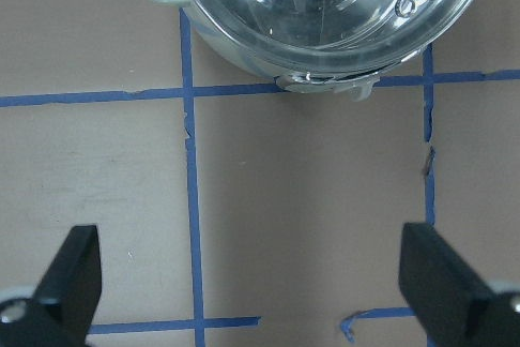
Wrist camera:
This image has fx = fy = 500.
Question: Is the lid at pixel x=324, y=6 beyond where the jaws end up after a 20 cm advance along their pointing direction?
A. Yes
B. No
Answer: A.

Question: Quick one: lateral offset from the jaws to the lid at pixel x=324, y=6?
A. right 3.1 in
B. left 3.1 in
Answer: A.

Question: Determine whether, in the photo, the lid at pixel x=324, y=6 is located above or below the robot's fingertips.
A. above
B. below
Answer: A.

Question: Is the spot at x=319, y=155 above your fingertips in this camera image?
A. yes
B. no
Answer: A.

